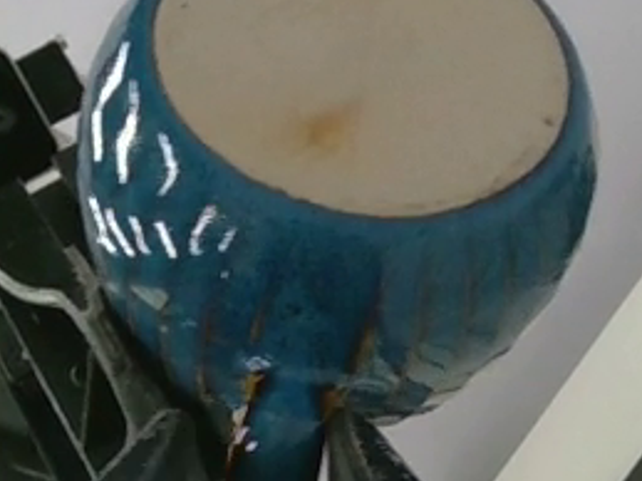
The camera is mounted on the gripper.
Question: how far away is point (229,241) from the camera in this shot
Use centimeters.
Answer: 13.3 centimeters

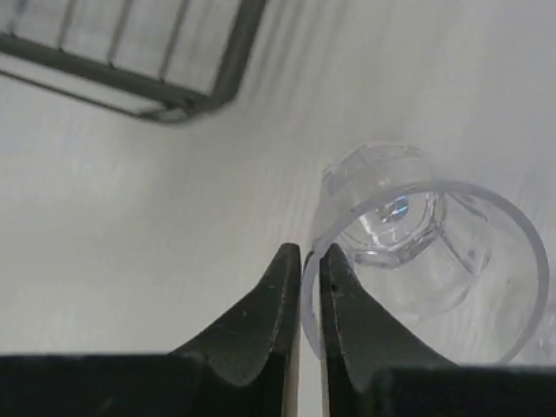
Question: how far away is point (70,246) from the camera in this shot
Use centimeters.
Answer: 31.3 centimeters

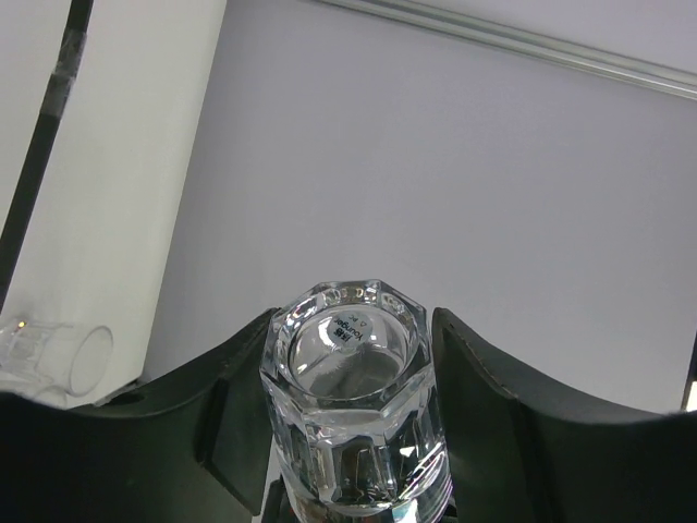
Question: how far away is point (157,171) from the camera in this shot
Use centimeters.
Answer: 56.9 centimeters

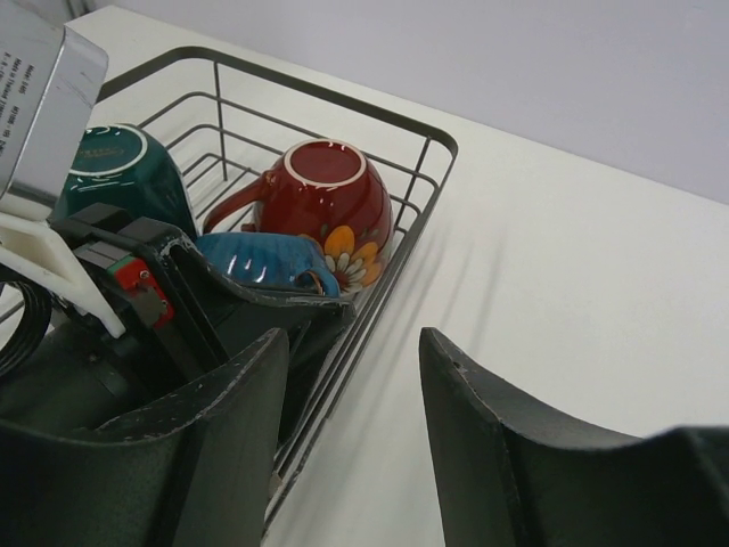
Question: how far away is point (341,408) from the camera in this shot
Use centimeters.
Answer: 30.6 centimeters

